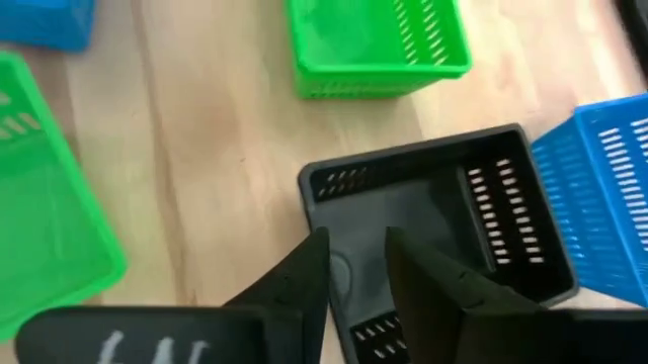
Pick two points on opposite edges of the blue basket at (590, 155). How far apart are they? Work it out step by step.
Actual size ≈ 14.0 cm
Opposite edges: (590, 105), (590, 287)
Size in the image = 287 - 105 = 182 px
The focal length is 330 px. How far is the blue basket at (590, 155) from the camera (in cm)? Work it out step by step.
Distance = focal length * actual size / size in the image = 330 * 14.0 / 182 = 25.4 cm
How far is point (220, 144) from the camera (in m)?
0.211
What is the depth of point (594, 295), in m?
0.274
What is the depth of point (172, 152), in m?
0.202
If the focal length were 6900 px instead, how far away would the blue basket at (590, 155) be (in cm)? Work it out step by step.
Distance = focal length * actual size / size in the image = 6900 * 14.0 / 182 = 530.8 cm
